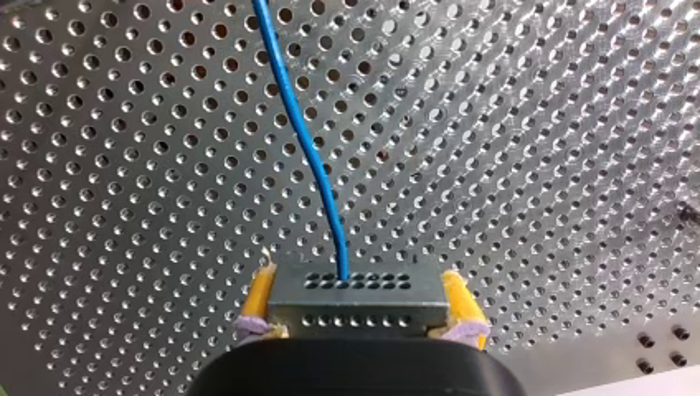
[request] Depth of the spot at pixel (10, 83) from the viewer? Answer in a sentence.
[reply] Seen from the camera, the spot at pixel (10, 83) lies at a depth of 297 millimeters.
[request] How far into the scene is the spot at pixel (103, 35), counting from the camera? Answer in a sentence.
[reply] The range from the camera to the spot at pixel (103, 35) is 289 millimeters.
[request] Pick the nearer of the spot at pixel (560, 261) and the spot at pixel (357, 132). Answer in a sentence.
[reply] Comparing the spot at pixel (560, 261) with the spot at pixel (357, 132), the nearer to the camera is the spot at pixel (357, 132).
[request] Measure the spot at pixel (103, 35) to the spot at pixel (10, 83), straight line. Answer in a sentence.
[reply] In the real scene, the spot at pixel (103, 35) and the spot at pixel (10, 83) are separated by 65 millimeters, point to point.
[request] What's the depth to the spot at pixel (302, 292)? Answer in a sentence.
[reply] The spot at pixel (302, 292) sits 114 millimeters from the camera.
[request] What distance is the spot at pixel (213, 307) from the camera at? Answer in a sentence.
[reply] The spot at pixel (213, 307) sits 379 millimeters from the camera.
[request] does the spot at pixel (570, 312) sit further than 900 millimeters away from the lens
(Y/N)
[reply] N.
